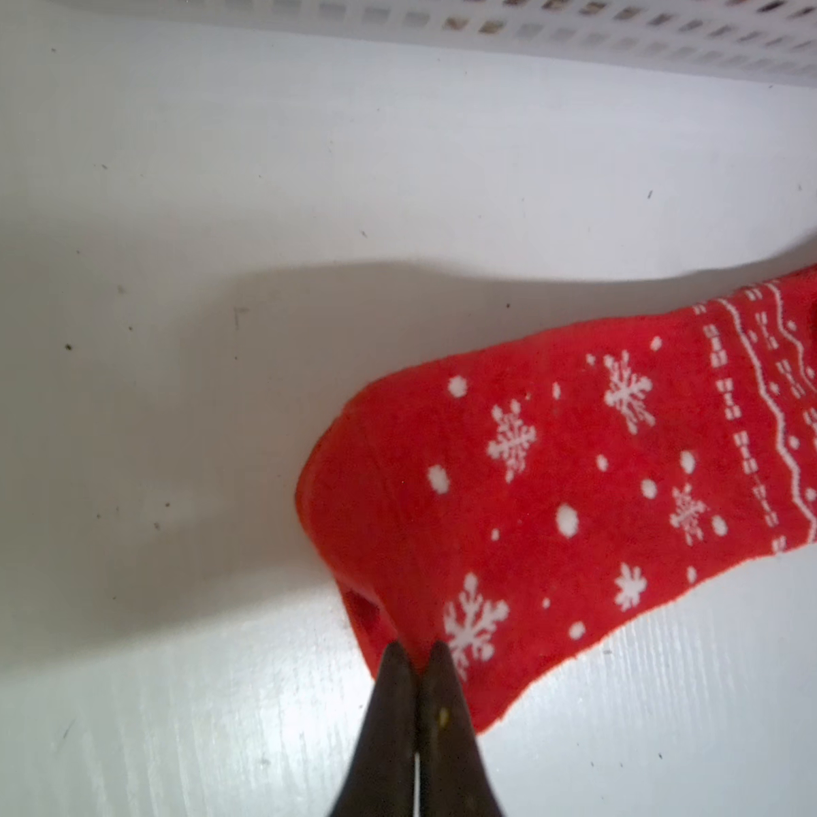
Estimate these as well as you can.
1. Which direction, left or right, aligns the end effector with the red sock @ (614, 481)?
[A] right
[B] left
A
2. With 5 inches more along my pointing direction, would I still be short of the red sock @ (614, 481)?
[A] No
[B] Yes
A
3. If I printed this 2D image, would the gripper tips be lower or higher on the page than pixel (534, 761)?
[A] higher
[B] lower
A
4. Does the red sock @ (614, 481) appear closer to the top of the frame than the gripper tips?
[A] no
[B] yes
B
